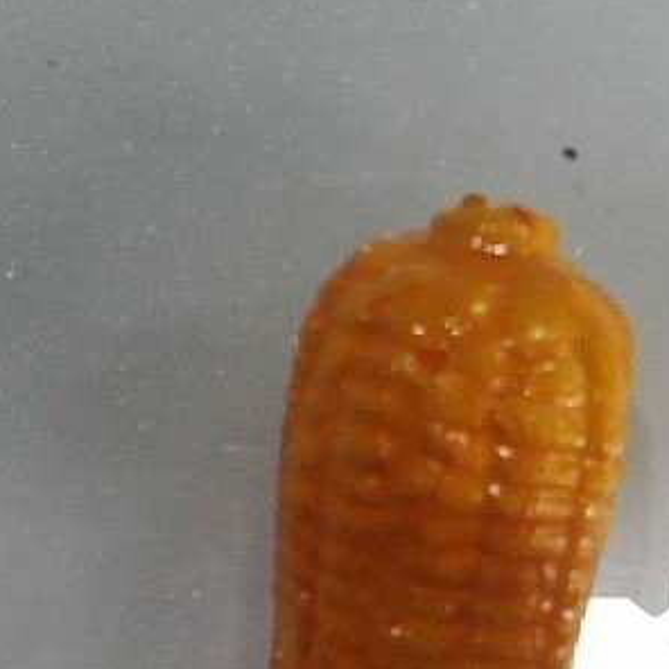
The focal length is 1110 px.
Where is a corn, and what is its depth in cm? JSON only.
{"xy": [453, 439], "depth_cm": 11.9}
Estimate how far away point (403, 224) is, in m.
0.160
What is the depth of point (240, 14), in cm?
15.5
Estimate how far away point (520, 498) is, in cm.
12.2
